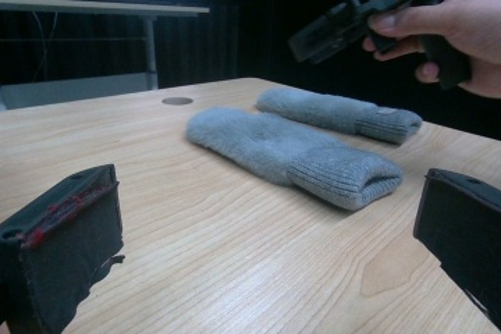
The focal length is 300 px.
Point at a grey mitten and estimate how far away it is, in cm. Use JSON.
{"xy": [291, 155], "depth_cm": 26.1}
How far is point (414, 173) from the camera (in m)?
0.29
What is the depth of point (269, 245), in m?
0.19
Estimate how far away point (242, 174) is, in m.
0.28
